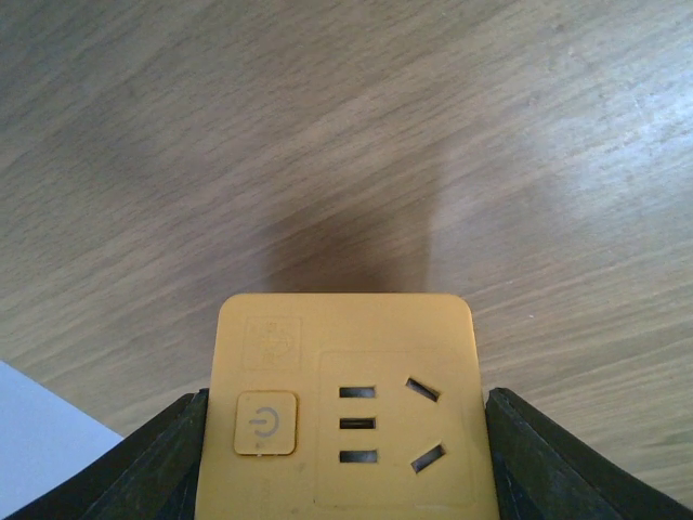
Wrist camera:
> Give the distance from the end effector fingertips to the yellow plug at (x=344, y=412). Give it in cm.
0.8 cm
